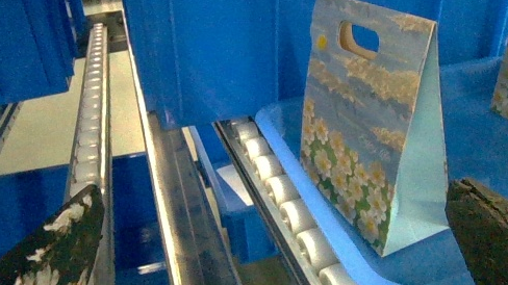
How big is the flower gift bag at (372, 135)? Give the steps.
Actual size ≈ 15.8 cm
Opposite edges: (370, 4), (375, 250)
Size in pixels = √((375 - 370)² + (250 - 4)²) = 246 px
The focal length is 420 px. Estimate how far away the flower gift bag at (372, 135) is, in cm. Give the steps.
Distance = focal length × actual size / size in pixels = 420 × 15.8 / 246 = 27.0 cm
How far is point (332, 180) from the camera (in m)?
0.319
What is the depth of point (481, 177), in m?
0.335
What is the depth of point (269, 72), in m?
0.420
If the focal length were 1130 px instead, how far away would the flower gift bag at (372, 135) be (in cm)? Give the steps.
Distance = focal length × actual size / size in pixels = 1130 × 15.8 / 246 = 72.6 cm
